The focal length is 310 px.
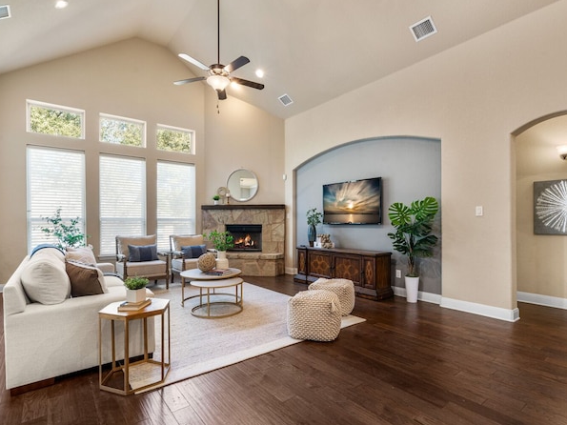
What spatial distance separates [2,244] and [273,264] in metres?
4.92

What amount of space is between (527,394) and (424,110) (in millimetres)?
3814

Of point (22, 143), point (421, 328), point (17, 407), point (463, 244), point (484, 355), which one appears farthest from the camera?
point (22, 143)

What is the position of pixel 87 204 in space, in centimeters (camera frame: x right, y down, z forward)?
(-382, -16, 590)

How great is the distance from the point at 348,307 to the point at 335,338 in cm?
81

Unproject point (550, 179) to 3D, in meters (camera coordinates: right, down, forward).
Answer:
(3.90, -0.48, 4.63)

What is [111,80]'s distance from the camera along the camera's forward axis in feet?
20.4

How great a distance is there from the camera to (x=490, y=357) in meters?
2.83

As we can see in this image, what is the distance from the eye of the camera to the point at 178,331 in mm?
3381

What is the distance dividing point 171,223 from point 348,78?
475cm

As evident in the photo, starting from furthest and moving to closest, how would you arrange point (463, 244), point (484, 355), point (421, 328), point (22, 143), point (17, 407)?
point (22, 143) > point (463, 244) > point (421, 328) > point (484, 355) > point (17, 407)

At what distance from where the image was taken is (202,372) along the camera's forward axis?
98.0 inches

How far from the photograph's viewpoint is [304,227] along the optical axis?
6909 mm

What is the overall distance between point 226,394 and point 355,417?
91 centimetres

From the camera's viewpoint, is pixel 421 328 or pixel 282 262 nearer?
pixel 421 328

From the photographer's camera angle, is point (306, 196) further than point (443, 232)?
Yes

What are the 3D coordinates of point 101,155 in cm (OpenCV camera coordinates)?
(-365, -113, 609)

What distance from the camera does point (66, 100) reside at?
18.8 feet

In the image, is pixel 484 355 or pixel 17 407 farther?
pixel 484 355

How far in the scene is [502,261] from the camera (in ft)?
13.0

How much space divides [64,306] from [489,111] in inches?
201

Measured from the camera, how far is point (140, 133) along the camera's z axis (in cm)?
663

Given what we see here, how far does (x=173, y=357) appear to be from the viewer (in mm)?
2749
